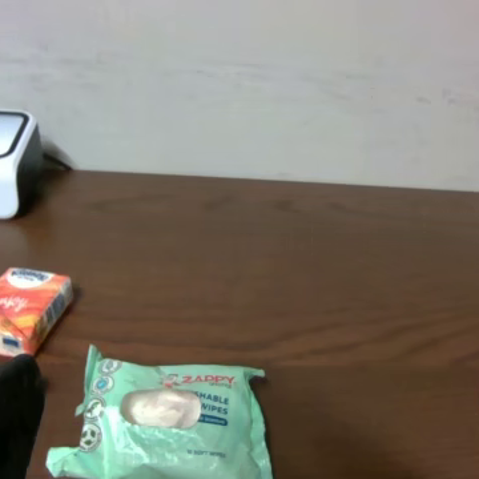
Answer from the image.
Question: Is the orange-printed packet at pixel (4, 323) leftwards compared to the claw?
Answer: yes

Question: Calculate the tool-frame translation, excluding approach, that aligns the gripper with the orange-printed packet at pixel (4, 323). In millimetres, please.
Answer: left 176 millimetres; down 107 millimetres

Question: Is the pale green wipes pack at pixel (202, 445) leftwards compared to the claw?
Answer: yes

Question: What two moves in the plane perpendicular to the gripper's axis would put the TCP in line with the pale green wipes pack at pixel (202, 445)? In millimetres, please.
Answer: left 29 millimetres; down 123 millimetres

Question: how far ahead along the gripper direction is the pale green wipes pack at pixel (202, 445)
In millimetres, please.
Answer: approx. 89 millimetres

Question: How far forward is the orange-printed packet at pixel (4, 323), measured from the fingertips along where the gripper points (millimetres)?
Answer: approx. 172 millimetres

